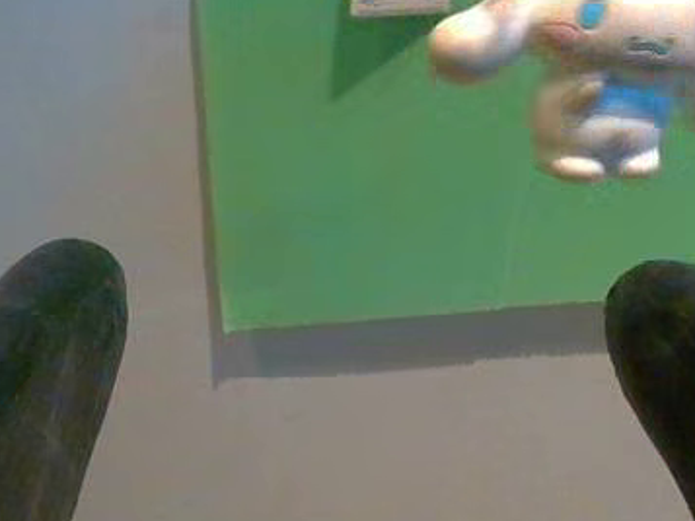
Along the viewing direction, how far away is point (205, 271)? Answer: approx. 48.5 cm
Along the viewing direction, how far away is point (433, 6)? Answer: approx. 38.1 cm
Along the viewing direction, how far away is point (213, 129)? Answer: approx. 41.8 cm
Along the viewing direction, how far away is point (109, 32)? Answer: approx. 38.3 cm
Along the viewing direction, how far away is point (34, 391)? Answer: approx. 7.0 cm
Along the viewing direction, how far away is point (10, 201)? Answer: approx. 43.7 cm
